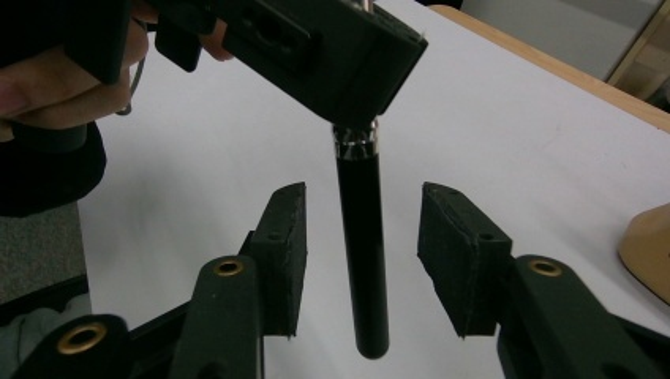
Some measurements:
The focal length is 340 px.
Please tell me the depth of the black handle near column 362, row 253 as seen from the camera. Measure in cm. Roughly is fine. Answer in a sentence.
=> Relative to the camera, the black handle near column 362, row 253 sits at a depth of 8 cm.
Find the distance between the black handle near column 362, row 253 and the surface at column 368, row 180. Measure in cm. Roughly is fine. Answer in a sentence.
=> In the real scene, the black handle near column 362, row 253 and the surface at column 368, row 180 are separated by 2 cm, point to point.
hey which is further back, the surface at column 370, row 202 or the surface at column 667, row 101
Answer in a sentence.
=> In terms of distance to the camera, between the surface at column 370, row 202 and the surface at column 667, row 101 the larger belongs to the surface at column 667, row 101.
Under 20 cm from the camera, the surface at column 368, row 180?
=> yes
Where along the depth axis is the surface at column 511, row 67, counting from the camera? Measure in cm. Roughly is fine. Answer in a sentence.
=> The surface at column 511, row 67 sits 42 cm from the camera.
Determine the distance from the surface at column 307, row 22 to the surface at column 506, row 300. Measure in cm. Roughly is fine. Answer in a sentence.
=> In the real scene, the surface at column 307, row 22 and the surface at column 506, row 300 are separated by 7 cm, point to point.
Next, the distance between the surface at column 511, row 67 and the surface at column 485, row 253. Measure in cm. Roughly is fine. Answer in a sentence.
=> As the crow flies, the surface at column 511, row 67 to the surface at column 485, row 253 is 43 cm.
Let me know whether the surface at column 307, row 22 is farther from the camera than 10 cm.
=> no
